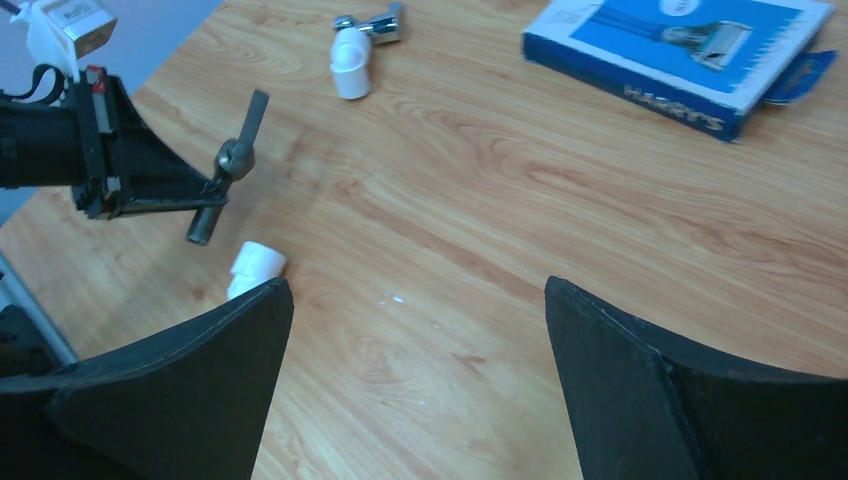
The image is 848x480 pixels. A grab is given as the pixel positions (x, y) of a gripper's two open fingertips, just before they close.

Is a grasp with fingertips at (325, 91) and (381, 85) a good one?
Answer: Yes

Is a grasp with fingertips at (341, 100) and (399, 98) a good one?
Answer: No

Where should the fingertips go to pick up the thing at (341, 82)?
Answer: [[329, 76], [384, 70]]

